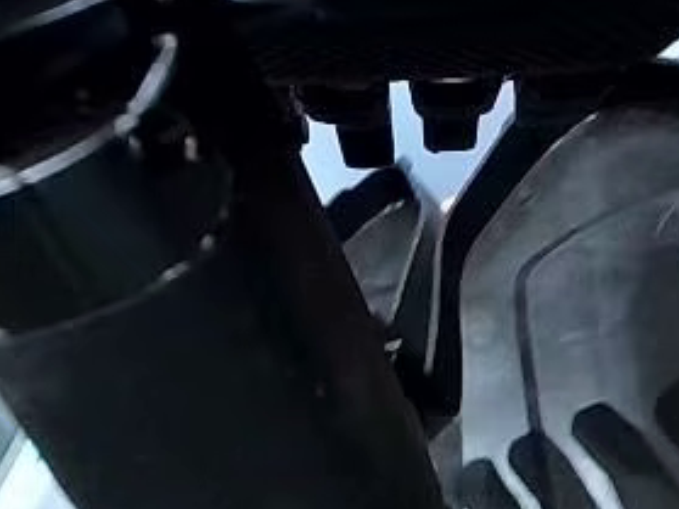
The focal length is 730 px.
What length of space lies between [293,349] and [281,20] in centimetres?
2.7

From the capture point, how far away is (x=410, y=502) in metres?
0.073

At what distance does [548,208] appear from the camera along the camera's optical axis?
1.027 ft

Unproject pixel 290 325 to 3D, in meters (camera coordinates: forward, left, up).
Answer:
(0.063, 0.004, -0.006)

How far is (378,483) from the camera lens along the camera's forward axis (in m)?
0.070

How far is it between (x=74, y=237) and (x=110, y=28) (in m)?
0.015

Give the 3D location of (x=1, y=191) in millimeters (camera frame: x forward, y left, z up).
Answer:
(54, 23, 4)

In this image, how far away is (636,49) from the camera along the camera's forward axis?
66 mm

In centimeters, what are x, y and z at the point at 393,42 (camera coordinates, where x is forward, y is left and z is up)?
(6.5, -0.5, 1.8)

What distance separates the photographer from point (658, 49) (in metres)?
0.067

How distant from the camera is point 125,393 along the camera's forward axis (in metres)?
0.060

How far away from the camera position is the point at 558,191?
1.036 feet

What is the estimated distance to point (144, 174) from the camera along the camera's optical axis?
0.181ft

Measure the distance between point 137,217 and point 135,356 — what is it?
1.1cm

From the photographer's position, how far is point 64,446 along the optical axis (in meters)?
0.062
